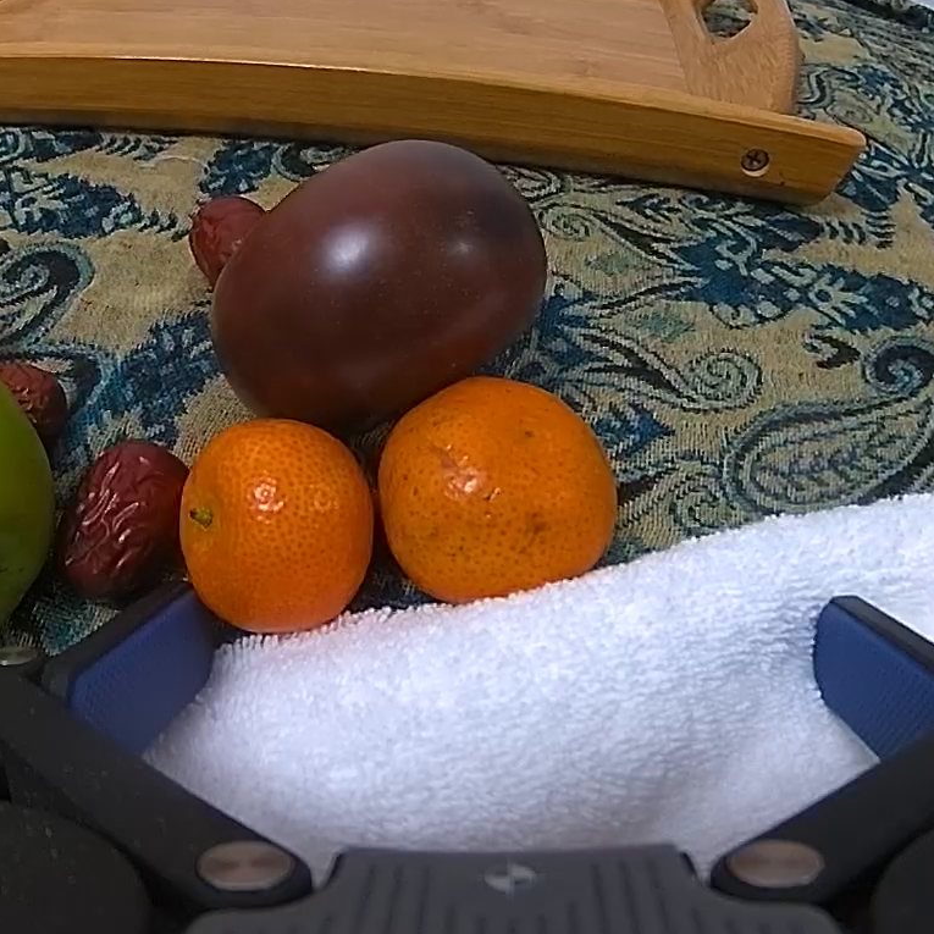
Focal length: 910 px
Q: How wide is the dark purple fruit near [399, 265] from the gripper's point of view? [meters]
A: Around 0.063 meters, I'd say.
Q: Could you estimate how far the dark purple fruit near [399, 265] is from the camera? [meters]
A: Somewhere near 0.149 meters.
